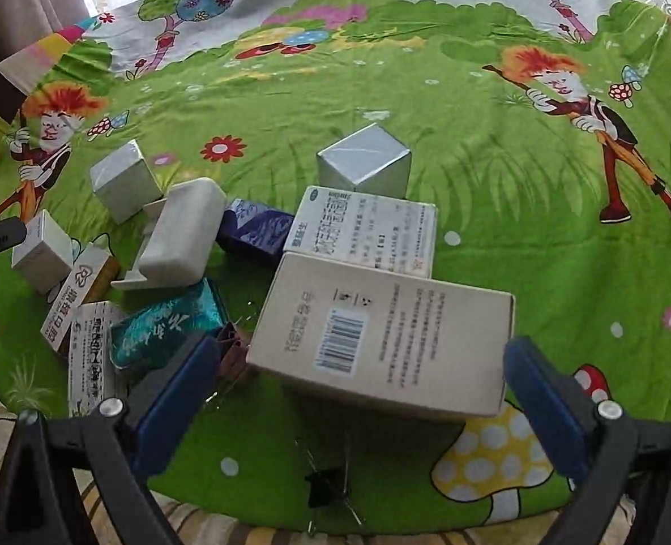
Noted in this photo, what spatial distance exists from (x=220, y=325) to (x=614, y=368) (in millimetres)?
218

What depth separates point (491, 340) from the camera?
0.120 meters

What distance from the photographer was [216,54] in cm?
35.5

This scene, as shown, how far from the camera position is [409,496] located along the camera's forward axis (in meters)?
0.140

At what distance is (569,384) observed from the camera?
76 mm

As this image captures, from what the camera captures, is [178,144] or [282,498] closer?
[282,498]

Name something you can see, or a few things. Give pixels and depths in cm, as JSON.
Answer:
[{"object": "white printed box", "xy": [373, 233], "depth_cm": 16.1}, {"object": "teal foil packet", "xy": [165, 328], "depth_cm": 16.3}, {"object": "silver cube", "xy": [366, 164], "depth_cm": 17.9}, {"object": "cream plastic case", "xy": [182, 237], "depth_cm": 16.7}, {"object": "barcode", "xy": [341, 341], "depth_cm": 12.8}, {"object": "grey box", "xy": [122, 179], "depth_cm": 20.9}]

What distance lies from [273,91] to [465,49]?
21.5cm

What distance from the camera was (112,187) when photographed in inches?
8.17

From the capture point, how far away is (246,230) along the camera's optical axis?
0.188m

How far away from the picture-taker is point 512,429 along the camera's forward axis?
0.146m

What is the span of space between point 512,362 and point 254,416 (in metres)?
0.127

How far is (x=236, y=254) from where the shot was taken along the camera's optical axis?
0.671 ft

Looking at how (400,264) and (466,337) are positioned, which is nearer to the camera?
(466,337)

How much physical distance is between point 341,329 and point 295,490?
9.2cm

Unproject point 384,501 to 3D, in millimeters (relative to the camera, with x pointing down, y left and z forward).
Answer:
(111, -21, 140)

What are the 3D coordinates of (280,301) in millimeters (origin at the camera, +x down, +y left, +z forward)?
(12, 22, 138)

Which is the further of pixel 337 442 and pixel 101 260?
pixel 101 260
